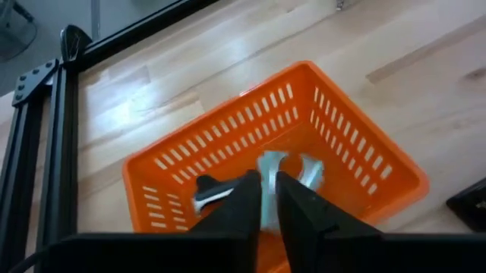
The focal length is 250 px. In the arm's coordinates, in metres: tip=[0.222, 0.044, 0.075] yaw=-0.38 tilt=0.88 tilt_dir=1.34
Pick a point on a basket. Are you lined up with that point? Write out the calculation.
Basket: at (304, 122)
Spot straight below the gripper: (282, 227)
Offset right in the image ≈ 0.029 m
Offset up in the image ≈ 0.089 m
Image right, in the arm's axes = (cos(yaw), sin(yaw)) = (cos(-0.38), sin(-0.38)) = (0.929, -0.371)
Image up, in the arm's axes = (-sin(yaw), cos(yaw)) = (0.371, 0.929)
Move = offset right · image right + offset up · image up = 0.029 · (0.929, -0.371) + 0.089 · (0.371, 0.929) = (0.060, 0.072) m
New position = tip + move = (0.222, 0.044) + (0.060, 0.072) = (0.282, 0.116) m
Distance to move = √(0.060² + 0.072²) = 0.094 m
Lined up (within 0.02 m)? 0.094 ≥ 0.02, so no
